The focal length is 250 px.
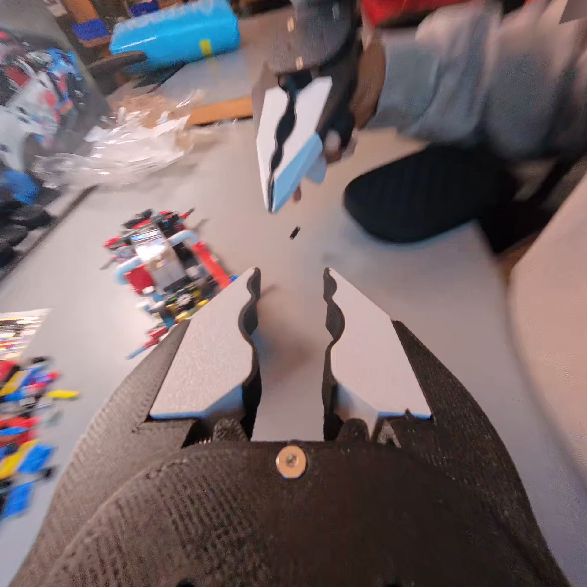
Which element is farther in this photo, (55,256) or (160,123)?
(160,123)

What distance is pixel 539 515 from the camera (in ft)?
0.434

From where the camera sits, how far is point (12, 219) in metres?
0.386

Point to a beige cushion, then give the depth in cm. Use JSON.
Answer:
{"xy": [555, 317], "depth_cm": 16.6}

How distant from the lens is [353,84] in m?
0.185

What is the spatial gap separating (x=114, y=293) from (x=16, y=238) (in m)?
0.250

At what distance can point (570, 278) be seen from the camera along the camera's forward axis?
0.544ft

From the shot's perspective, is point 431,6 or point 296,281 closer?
point 296,281

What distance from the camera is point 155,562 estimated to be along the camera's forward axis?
0.038 m

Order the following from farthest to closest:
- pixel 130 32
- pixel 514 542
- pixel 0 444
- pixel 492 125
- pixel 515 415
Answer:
pixel 130 32
pixel 492 125
pixel 0 444
pixel 515 415
pixel 514 542

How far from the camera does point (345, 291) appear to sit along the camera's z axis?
0.111m

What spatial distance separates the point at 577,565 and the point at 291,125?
0.325m

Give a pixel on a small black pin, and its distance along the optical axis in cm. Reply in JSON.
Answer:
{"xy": [294, 233], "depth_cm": 28.4}

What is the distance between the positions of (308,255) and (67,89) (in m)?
0.562

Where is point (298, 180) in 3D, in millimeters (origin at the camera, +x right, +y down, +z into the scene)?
(4, -91, 198)

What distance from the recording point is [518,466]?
0.475ft

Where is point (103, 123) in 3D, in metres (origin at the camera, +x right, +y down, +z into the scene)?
(-0.387, -0.345, 0.502)

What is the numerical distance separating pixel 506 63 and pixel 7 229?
2.212 ft

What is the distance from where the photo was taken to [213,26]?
0.742 meters
